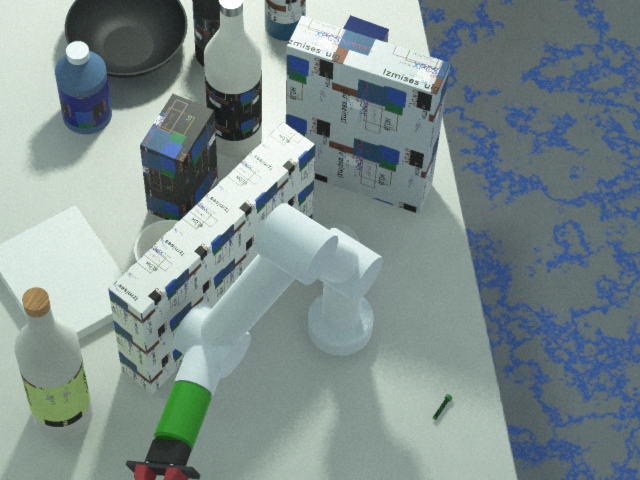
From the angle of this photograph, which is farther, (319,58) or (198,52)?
(198,52)

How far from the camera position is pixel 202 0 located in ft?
7.744

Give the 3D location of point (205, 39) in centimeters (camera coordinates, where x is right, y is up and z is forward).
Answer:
(-16.1, 28.2, 242.7)

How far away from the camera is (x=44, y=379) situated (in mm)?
2031

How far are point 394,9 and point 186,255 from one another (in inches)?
25.85

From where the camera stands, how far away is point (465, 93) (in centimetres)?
342.5

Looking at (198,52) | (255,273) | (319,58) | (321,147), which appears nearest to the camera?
(255,273)

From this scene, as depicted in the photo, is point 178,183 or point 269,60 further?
point 269,60

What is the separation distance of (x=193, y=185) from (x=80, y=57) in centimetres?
23.0

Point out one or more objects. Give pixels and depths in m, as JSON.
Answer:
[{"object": "box", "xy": [205, 253], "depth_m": 2.078}]

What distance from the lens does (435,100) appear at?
2136 millimetres

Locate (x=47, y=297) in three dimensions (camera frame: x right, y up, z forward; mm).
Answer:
(-307, -65, 1942)

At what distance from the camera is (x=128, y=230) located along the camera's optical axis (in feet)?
7.682

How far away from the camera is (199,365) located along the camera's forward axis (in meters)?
2.044

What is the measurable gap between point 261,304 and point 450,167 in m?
0.529

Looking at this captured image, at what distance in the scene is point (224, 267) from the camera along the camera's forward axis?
215.6cm

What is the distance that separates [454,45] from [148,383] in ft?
4.918

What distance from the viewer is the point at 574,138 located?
3376 millimetres
